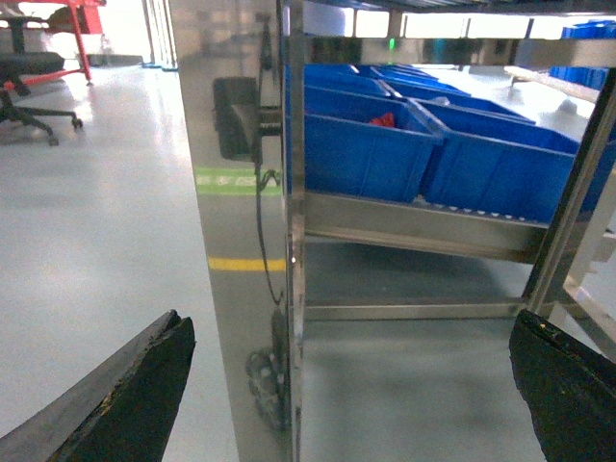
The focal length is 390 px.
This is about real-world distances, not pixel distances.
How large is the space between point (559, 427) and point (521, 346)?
19 mm

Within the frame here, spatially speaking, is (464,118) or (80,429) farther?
(464,118)

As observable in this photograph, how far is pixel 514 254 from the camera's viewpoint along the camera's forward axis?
36.15 inches

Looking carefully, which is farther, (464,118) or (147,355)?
(464,118)

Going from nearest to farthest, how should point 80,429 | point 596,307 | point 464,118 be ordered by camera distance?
point 80,429 → point 596,307 → point 464,118

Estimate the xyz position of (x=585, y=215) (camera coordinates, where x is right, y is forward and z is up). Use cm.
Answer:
(52.8, 75.3, 5.0)

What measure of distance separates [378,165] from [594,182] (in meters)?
0.417

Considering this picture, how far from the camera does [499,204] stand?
3.019ft

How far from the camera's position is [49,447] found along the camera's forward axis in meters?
0.059

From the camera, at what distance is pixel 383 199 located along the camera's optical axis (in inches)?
34.83

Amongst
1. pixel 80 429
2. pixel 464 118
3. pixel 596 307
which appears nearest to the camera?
pixel 80 429

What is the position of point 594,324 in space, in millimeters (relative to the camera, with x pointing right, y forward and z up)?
(526, 727, -159)

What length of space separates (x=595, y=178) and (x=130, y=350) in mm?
888

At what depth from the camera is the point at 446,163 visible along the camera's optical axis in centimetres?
85.1

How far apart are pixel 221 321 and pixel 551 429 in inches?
6.16

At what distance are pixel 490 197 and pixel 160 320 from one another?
937 millimetres

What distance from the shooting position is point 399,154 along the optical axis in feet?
2.718

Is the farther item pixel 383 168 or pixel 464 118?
pixel 464 118

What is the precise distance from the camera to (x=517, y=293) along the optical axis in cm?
110.7

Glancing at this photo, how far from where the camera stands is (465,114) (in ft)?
3.697

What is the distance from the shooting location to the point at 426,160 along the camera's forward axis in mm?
838

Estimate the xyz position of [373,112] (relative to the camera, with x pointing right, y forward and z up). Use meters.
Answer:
(0.165, 1.098, 0.365)

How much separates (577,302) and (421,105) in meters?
0.601
